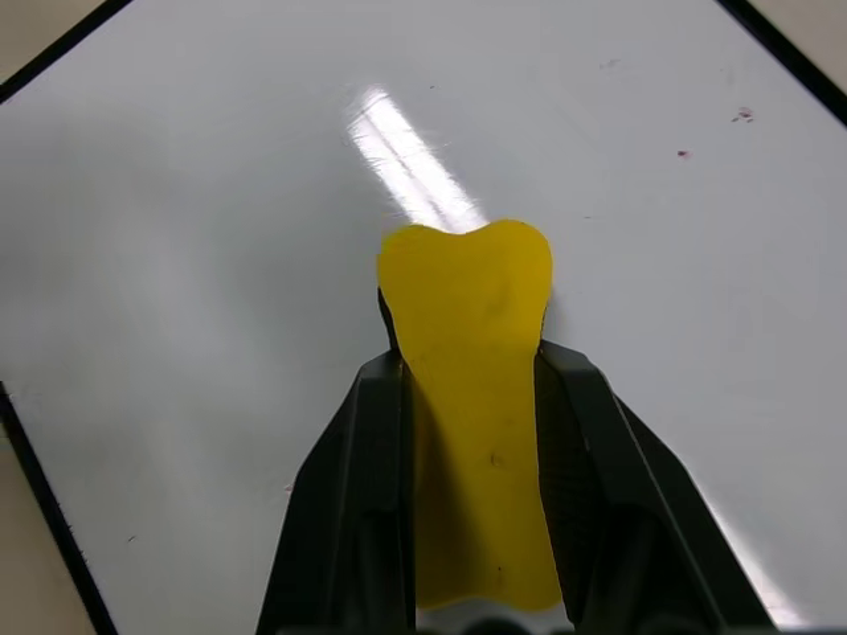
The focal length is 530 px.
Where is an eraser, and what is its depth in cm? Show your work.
Pixel: (469, 344)
Edges: (464, 233), (474, 596)
Size in pixels = √((474 - 464)² + (596 - 233)²) = 363 px
Actual size ≈ 6.4 cm
Distance from the camera = focal length · actual size / size in pixels = 530 · 6.4 / 363 = 9.3 cm
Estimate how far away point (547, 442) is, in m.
0.085
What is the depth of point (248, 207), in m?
0.120
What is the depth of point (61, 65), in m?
0.133
